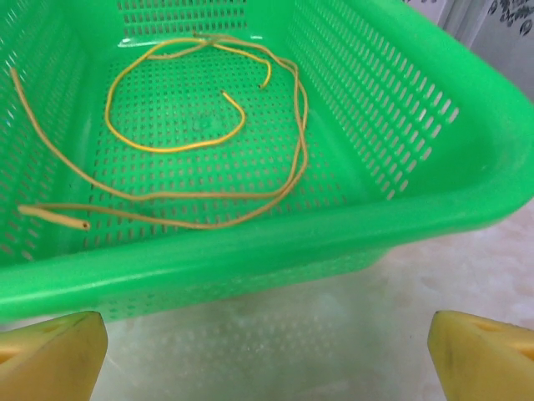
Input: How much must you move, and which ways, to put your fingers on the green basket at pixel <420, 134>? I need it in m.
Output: 0.08 m right, 0.03 m up, 0.11 m forward
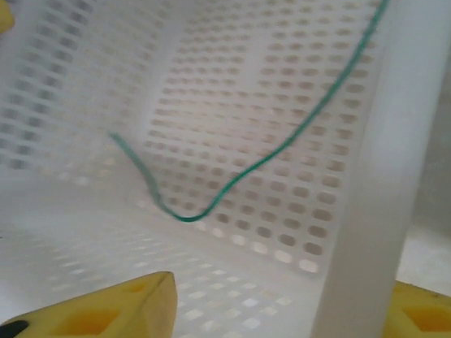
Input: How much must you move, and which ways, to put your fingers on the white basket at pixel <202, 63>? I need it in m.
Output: 0.05 m left, 0.03 m up, 0.21 m forward
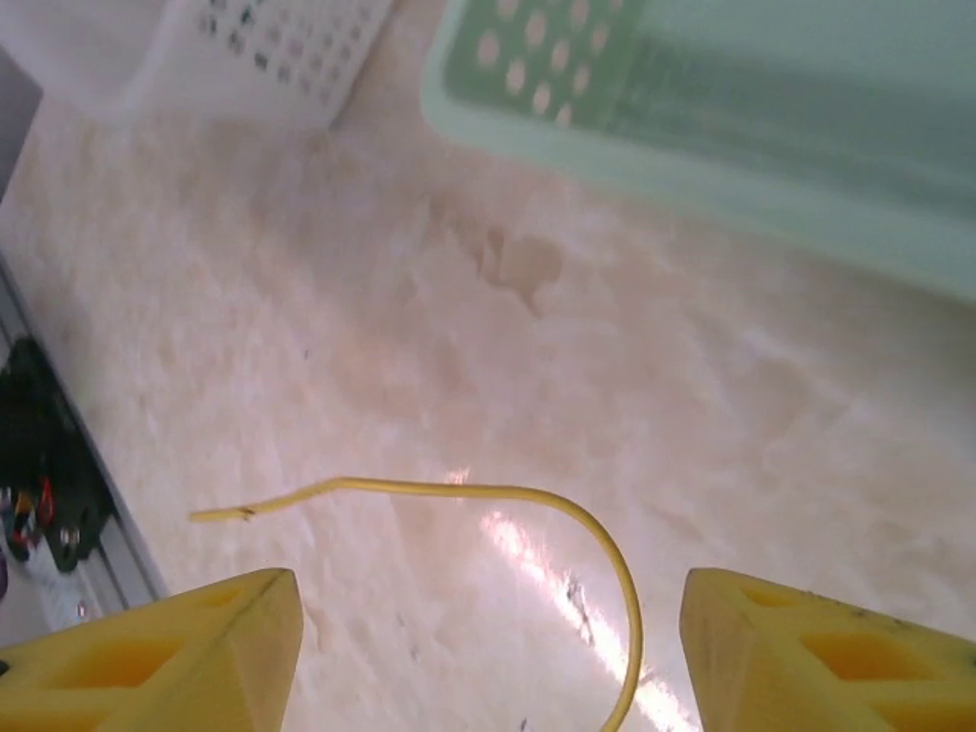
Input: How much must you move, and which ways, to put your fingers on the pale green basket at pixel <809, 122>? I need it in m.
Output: 0.10 m right, 0.06 m up, 0.13 m forward
